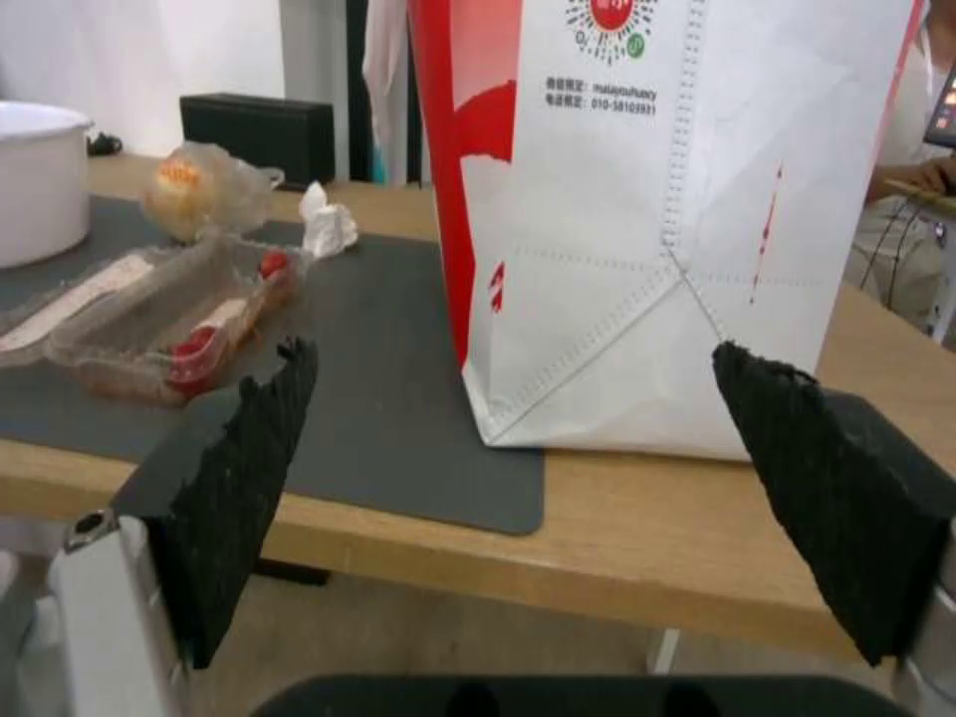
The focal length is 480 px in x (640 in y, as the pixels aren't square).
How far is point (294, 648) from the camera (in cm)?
108.7
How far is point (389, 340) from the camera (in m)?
0.414
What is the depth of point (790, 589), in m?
0.251
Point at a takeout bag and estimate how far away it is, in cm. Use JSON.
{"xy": [638, 198], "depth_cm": 25.7}
